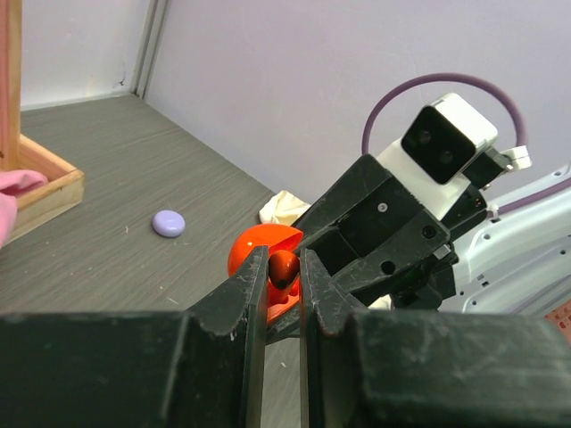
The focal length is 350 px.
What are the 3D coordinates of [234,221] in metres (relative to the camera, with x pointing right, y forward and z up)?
(-0.094, 0.644, -0.011)

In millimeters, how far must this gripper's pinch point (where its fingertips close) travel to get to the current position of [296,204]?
577

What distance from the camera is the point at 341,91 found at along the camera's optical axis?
694 millimetres

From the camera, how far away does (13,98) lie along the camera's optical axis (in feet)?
1.412

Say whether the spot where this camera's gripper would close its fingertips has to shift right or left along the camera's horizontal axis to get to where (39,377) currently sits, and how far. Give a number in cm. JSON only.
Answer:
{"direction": "left", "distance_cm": 2.0}

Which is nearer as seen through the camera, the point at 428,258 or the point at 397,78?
the point at 428,258

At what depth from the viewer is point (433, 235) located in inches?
7.92

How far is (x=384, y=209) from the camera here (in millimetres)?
220

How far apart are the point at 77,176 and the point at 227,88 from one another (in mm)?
416

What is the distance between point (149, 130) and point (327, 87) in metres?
0.384

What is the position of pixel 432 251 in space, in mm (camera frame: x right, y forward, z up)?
(83, 197, -21)

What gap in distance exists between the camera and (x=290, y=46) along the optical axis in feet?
2.281

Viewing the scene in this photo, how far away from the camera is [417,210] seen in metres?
0.214

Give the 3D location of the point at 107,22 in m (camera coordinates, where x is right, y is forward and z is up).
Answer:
(-0.353, 0.686, 0.383)

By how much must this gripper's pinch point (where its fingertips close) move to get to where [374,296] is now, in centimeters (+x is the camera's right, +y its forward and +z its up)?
(5.4, 5.3, -3.0)

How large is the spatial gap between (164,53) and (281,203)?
0.452 meters

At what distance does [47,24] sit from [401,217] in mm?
685

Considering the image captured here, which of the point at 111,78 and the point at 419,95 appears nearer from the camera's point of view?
the point at 419,95

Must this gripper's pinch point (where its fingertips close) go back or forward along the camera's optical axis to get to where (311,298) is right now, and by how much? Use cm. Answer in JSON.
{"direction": "back", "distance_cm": 6.0}

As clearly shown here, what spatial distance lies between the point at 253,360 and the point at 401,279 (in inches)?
5.43

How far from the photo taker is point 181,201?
2.037 ft

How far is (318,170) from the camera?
0.780m

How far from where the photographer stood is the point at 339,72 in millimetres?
681

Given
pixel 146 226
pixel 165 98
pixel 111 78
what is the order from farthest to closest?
pixel 165 98, pixel 111 78, pixel 146 226

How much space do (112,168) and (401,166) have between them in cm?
53.2

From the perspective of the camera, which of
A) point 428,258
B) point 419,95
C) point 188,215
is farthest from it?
point 419,95

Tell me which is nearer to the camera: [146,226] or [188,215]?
[146,226]
